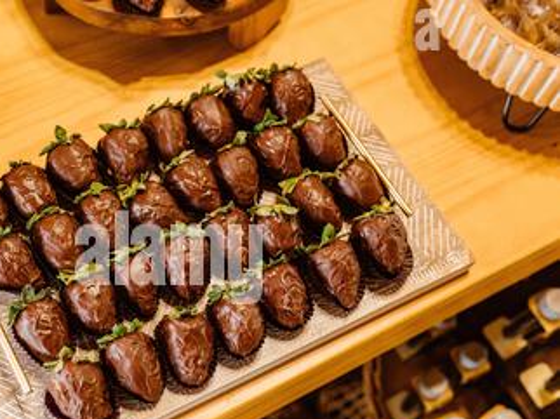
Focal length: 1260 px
Query: wondering how long the chocolate covered strawberry located at <134, 360> is
Give it in metres. Return JSON.
Result: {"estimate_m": 0.055}
Query: Range to the chocolate covered strawberry located at <134, 360>, in metres? Return JSON.
Result: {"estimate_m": 0.795}
Query: How long is the green strawberry leaf located at <120, 331>, as best you can tell, in metres? Return JSON.
Result: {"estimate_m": 0.030}
Query: How far away does the tray of chocolate covered strawberries located at <167, 259> sit from the point where this was shot, in metres? Return JSON.
Result: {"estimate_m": 0.831}
